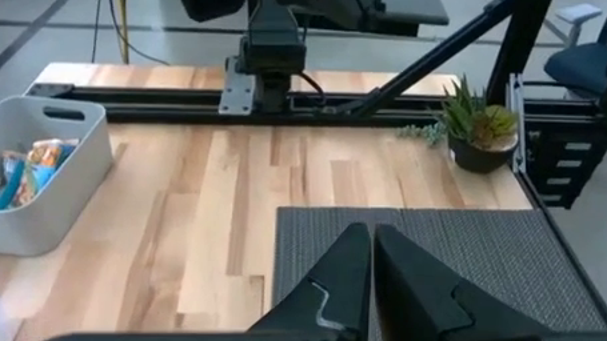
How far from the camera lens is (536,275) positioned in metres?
0.49

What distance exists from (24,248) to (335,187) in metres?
0.36

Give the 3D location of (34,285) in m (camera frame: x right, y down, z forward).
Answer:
(-0.280, 0.120, 0.467)

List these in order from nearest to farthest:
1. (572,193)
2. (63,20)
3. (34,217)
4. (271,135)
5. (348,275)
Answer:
1. (348,275)
2. (34,217)
3. (271,135)
4. (572,193)
5. (63,20)

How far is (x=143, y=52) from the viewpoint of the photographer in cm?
258.6

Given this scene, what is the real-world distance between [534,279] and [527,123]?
1.035 ft

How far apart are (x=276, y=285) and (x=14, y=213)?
270 millimetres

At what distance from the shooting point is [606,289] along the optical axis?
143.2 centimetres

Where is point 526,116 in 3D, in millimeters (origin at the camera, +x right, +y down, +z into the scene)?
(380, -92, 710)

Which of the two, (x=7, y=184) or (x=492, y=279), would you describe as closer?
(x=492, y=279)

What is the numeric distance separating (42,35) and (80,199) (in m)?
2.63

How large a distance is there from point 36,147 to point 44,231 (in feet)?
0.46

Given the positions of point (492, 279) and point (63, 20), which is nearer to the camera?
point (492, 279)

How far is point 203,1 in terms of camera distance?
10.77 inches

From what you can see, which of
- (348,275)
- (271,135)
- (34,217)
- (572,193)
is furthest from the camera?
(572,193)

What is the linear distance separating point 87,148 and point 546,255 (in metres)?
0.57

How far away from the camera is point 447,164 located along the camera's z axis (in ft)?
2.08

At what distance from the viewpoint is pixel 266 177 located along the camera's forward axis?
60.0 cm

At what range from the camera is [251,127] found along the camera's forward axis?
2.247 ft

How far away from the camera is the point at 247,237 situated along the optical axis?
20.56 inches

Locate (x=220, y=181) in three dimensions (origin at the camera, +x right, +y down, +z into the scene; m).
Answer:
(-0.110, 0.015, 0.592)

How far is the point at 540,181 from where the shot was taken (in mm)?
777

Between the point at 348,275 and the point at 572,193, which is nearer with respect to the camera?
the point at 348,275
